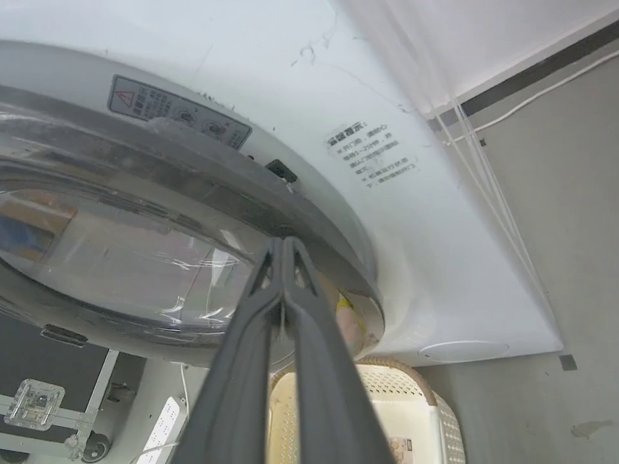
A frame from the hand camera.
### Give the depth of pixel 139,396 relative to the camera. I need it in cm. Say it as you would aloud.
One hundred ten centimetres.

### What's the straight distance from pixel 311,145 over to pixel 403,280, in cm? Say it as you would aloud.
Seventeen centimetres.

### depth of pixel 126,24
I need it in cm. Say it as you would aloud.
Twelve centimetres.

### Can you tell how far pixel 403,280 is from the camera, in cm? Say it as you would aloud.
Twenty-nine centimetres.

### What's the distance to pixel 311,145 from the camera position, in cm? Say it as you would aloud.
Seventeen centimetres.

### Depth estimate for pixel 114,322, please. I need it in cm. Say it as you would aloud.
Forty-two centimetres.

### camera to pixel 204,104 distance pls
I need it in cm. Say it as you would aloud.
Fifteen centimetres.

